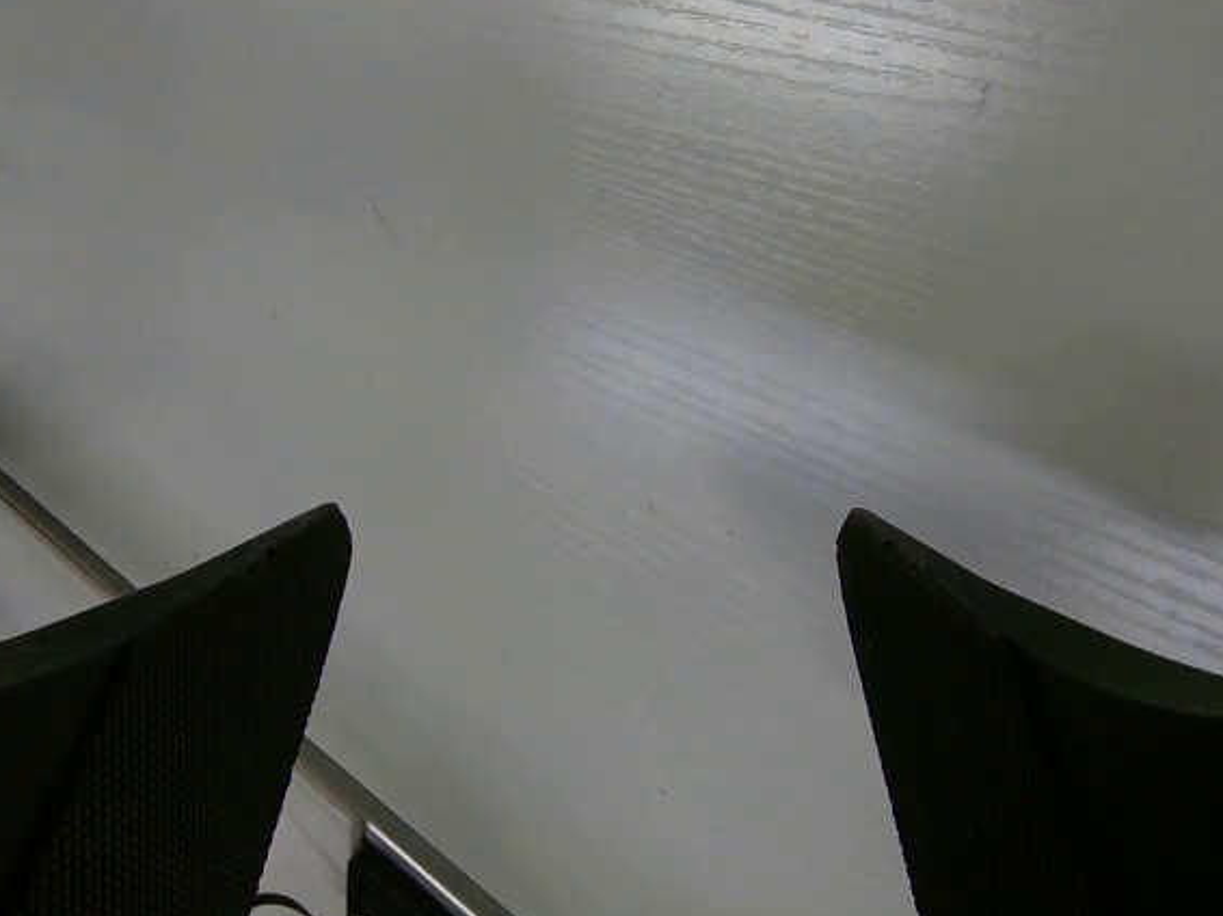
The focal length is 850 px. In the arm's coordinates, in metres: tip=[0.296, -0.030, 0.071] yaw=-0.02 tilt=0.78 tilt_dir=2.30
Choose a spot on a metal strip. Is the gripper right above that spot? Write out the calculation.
Metal strip: at (392, 834)
Where the gripper would land: (751, 426)
Offset right in the picture ≈ -0.160 m
Offset up in the picture ≈ -0.216 m
Picture right, in the arm's axes = (cos(yaw), sin(yaw)) = (cos(-0.02), sin(-0.02)) = (1.000, -0.020)
Picture up, in the arm's axes = (-sin(yaw), cos(yaw)) = (0.020, 1.000)
Move = offset right × picture right + offset up × picture up = -0.160 × (1.000, -0.020) + (-0.216) × (0.020, 1.000) = (-0.164, -0.213) m
Target = tip + move = (0.296, -0.030) + (-0.164, -0.213) = (0.132, -0.243) m
Length of the move = √((-0.164)² + (-0.213)²) = 0.269 m
Lined up (within 0.02 m)? 0.269 ≥ 0.02, so no
